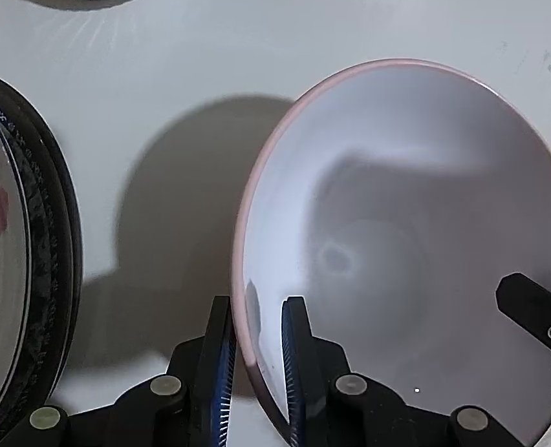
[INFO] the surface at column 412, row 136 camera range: 16 cm
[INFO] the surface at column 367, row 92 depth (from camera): 14 cm
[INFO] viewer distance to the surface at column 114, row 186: 18 cm
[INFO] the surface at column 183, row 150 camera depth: 19 cm
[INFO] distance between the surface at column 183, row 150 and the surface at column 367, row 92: 10 cm
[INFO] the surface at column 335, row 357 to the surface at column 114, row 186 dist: 13 cm
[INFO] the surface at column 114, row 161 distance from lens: 18 cm
